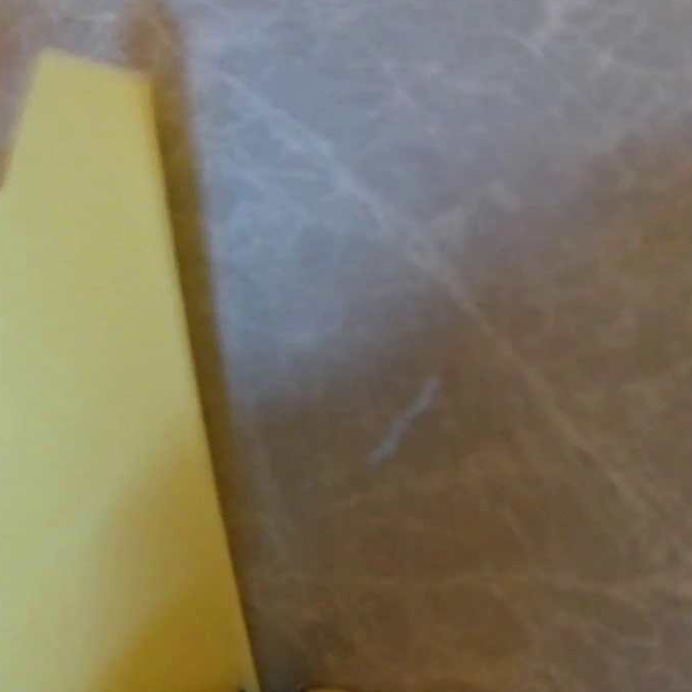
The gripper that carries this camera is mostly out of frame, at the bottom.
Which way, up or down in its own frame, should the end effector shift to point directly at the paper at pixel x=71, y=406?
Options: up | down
up
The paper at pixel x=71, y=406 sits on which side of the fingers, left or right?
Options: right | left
left
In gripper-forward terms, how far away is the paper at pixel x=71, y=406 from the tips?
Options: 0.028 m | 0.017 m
0.017 m
